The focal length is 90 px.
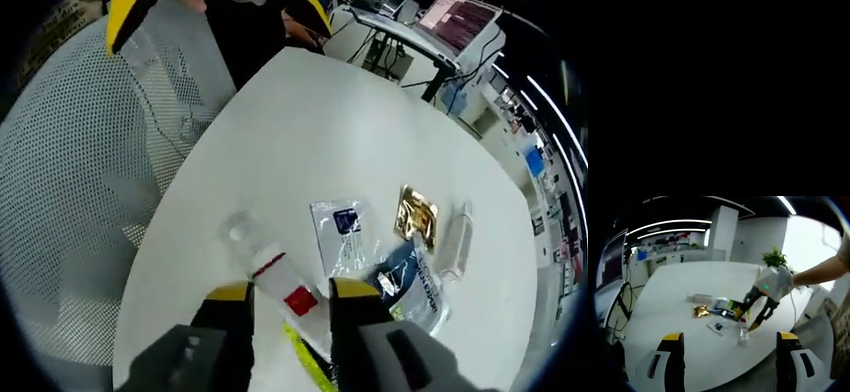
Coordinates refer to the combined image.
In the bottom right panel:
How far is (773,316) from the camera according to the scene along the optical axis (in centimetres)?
34.7

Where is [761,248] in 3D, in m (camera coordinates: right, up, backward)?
(1.107, 1.556, -2.343)

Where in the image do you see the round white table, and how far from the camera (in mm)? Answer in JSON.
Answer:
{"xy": [690, 289], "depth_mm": 432}

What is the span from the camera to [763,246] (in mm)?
2266

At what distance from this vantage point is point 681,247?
3.771 m

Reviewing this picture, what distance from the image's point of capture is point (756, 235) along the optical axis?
229.8 centimetres

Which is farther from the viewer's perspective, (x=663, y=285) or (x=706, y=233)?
(x=706, y=233)

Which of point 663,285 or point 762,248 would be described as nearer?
point 663,285

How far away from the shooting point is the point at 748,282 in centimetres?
63.2

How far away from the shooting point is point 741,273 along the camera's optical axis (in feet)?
2.667

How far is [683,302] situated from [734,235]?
117.73 inches

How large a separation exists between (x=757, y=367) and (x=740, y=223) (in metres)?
3.997

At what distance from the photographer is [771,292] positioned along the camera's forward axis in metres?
0.164

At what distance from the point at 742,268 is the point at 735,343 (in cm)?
93.9

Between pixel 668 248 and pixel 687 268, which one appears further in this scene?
pixel 668 248

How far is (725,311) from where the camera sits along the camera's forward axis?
32.8 cm

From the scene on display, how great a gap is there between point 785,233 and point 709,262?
233.2 cm

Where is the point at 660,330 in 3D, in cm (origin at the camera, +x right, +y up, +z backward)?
(-21.7, -11.0, -20.2)
